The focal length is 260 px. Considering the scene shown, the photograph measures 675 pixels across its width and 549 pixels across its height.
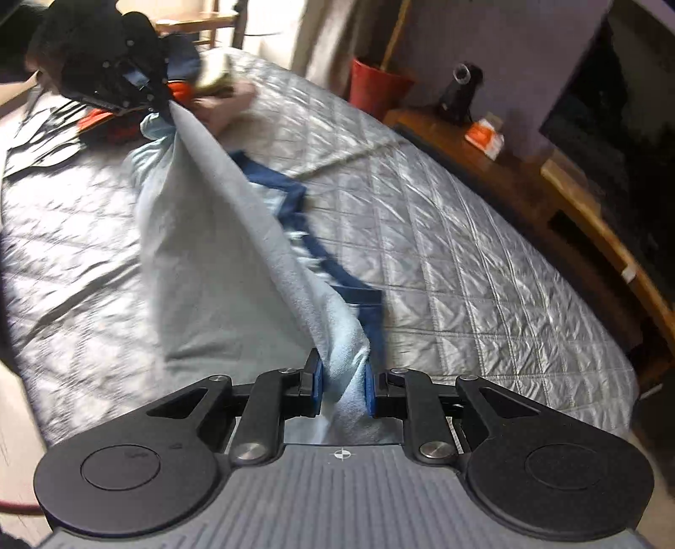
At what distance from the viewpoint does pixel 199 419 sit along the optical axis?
6.2 centimetres

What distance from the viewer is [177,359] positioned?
0.187 metres

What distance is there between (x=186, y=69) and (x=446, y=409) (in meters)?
0.541

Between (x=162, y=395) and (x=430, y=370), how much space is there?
239mm

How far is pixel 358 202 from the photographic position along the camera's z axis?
1.153 feet

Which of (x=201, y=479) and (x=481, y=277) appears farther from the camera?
(x=481, y=277)

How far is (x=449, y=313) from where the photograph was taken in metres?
0.293

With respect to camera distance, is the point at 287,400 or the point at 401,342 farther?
the point at 401,342

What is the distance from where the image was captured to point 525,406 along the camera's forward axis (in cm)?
6.9

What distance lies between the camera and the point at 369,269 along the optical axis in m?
0.295

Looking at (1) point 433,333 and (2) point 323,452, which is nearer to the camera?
(2) point 323,452

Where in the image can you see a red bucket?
[377, 86]

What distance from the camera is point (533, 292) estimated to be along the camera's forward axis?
36.0cm

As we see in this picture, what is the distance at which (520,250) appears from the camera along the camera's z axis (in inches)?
16.06

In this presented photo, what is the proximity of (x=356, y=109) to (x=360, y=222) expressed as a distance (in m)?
0.367

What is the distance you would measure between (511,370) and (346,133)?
45.6 centimetres

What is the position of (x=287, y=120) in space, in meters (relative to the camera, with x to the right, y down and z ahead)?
(-0.113, -0.290, 0.434)

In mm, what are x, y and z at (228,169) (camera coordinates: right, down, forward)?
(-86, -79, 172)
